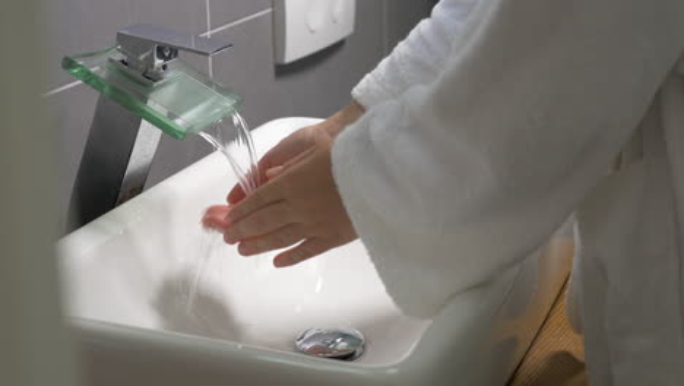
Going straight from the faucet lever handle @ (x=167, y=40) to the drain cover @ (x=332, y=342) covers 0.34 metres.
Measured in 3D, the distance from the spot at (x=481, y=309) to the chrome faucet @ (x=138, y=111) is 0.37 metres.
The chrome faucet @ (x=138, y=111) has a depth from the camera of 1.36 metres.
The distance between the lens and the faucet lever handle @ (x=167, y=40) is 1.39 metres.
Comparing the spot at (x=133, y=182) with the spot at (x=481, y=309), the object at greater depth is the spot at (x=133, y=182).
A string stretched from the spot at (x=671, y=19) to the spot at (x=377, y=329) would measure 0.45 metres.
